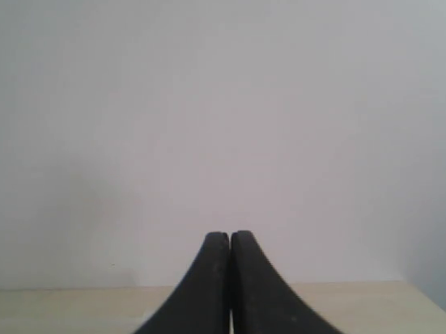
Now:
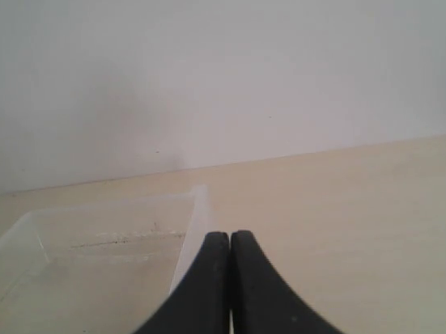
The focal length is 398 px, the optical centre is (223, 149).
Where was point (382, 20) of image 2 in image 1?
[338, 171]
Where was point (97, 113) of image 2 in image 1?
[60, 220]
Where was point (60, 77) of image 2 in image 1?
[32, 180]
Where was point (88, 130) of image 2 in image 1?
[47, 236]
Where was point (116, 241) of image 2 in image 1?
out of view
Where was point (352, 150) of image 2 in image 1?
[306, 287]
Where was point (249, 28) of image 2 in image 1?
[221, 160]
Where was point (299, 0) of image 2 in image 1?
[267, 143]
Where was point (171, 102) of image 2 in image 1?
[137, 217]
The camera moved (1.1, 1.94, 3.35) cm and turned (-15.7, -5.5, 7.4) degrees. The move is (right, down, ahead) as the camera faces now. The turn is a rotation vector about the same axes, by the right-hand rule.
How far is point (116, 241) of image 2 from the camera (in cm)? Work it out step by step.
In image 1: out of view, so can't triangulate
Depth ≈ 51.6 cm
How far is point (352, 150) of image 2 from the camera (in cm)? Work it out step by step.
In image 1: (306, 287)
Lens distortion: small
With the camera's turn undone = (306, 287) rotated by (15.7, 5.5, -7.4) degrees = (351, 161)
Shift in y = 161 - 150 = 11 px
Pixels from centre = 161 - 149 = 12 px
Depth = (focal length * move down - pixels from centre * move ahead) / shift = (398 * 1.94 - 12 * 3.35) / 11 = (772.12 - 40.2) / 11 = 731.92 / 11 = 66.5 cm
